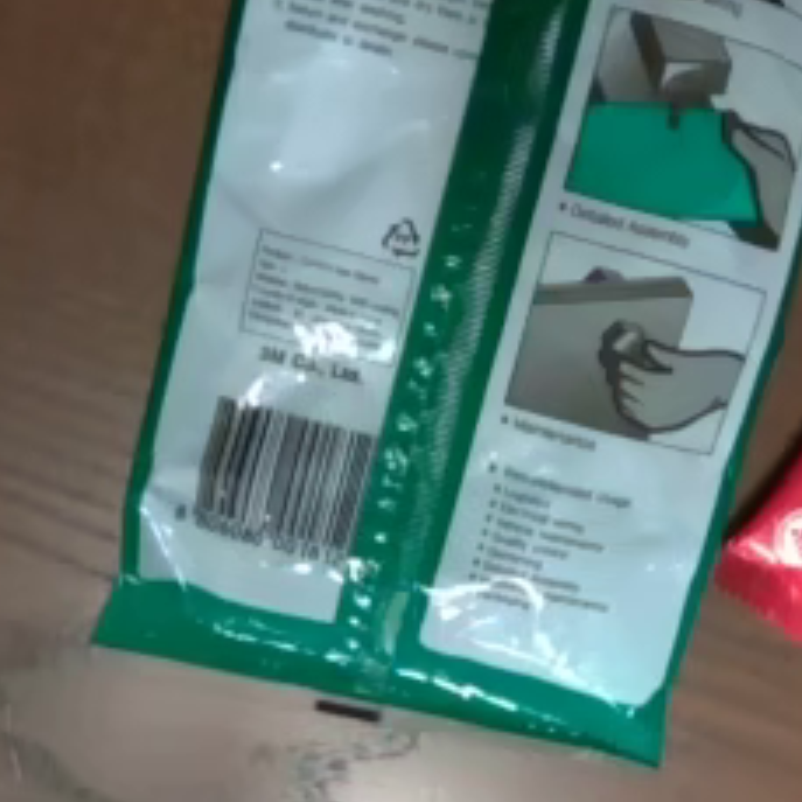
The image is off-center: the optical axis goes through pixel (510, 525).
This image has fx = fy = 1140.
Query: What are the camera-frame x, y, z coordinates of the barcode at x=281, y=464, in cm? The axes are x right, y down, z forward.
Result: (-5.2, -1.3, 25.5)
